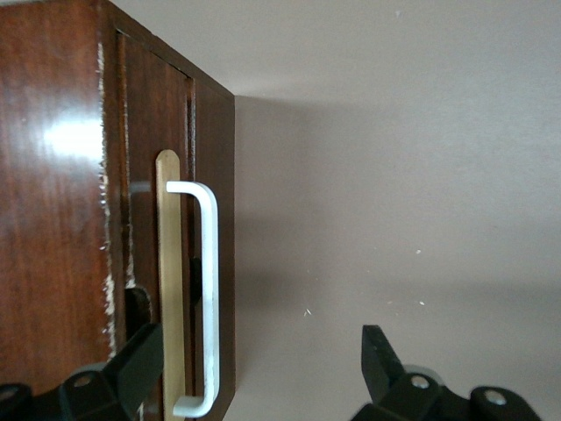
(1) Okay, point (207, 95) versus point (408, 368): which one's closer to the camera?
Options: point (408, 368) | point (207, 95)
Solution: point (408, 368)
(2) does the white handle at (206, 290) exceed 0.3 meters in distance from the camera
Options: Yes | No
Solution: No
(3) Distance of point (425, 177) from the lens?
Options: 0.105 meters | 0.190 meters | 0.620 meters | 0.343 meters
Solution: 0.343 meters
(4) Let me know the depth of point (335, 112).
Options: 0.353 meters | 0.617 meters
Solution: 0.353 meters
